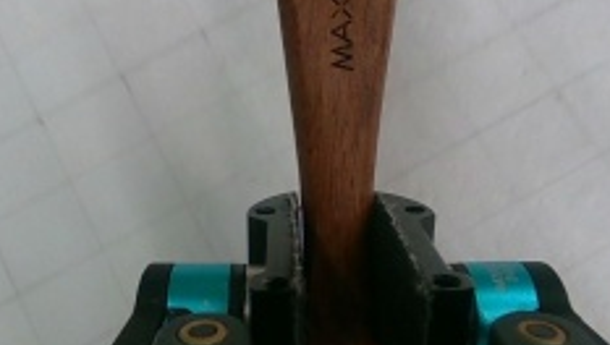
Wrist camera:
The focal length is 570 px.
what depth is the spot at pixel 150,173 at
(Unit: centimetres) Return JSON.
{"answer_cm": 14.2}
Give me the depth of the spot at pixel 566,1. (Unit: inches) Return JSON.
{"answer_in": 6.0}
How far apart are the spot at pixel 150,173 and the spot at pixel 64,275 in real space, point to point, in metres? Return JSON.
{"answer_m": 0.033}
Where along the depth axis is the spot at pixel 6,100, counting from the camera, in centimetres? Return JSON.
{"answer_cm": 14.8}
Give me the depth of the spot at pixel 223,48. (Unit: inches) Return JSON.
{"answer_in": 5.9}
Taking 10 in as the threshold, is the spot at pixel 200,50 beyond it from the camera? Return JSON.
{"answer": false}
